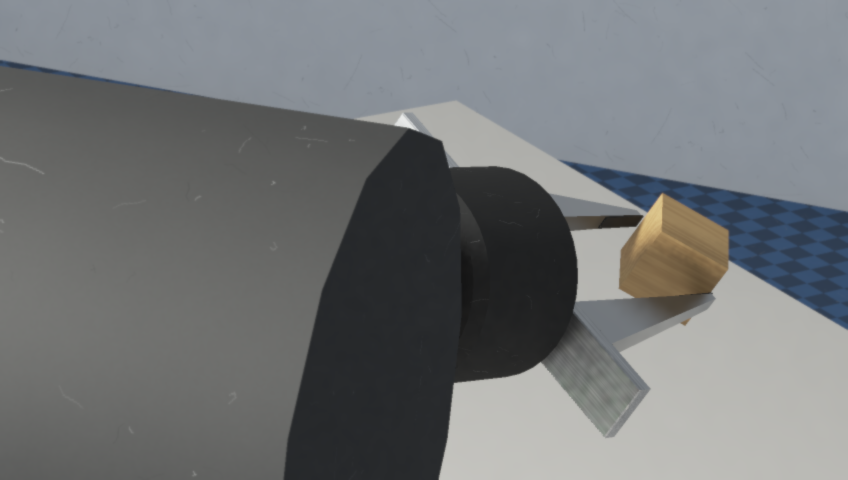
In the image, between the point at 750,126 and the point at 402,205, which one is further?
the point at 750,126

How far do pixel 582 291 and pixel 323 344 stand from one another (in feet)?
3.75

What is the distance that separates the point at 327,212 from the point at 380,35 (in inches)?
127.88

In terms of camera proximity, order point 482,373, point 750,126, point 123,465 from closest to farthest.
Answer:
point 123,465, point 482,373, point 750,126

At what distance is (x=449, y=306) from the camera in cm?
53.8

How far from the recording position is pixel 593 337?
3.291ft

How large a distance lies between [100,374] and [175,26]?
3.36 meters

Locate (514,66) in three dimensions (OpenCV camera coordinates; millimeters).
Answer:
(108, -206, 3659)

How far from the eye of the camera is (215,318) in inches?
18.09

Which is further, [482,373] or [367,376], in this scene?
[482,373]

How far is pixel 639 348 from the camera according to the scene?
1.54 m

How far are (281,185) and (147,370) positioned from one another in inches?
1.43

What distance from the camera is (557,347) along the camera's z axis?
1.01m

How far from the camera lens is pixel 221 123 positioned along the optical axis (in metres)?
0.49

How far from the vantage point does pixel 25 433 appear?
18.23 inches

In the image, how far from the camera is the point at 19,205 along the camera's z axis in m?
0.47

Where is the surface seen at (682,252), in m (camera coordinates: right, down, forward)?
(0.091, 0.004, 1.086)

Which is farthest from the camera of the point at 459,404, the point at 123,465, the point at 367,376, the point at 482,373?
the point at 459,404

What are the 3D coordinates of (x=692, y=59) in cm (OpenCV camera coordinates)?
(31.2, -21.0, 357.5)

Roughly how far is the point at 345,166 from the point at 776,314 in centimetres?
113.0

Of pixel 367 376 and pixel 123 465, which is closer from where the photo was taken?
pixel 123 465

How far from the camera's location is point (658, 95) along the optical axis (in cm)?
360.7

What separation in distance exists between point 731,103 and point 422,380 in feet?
10.10
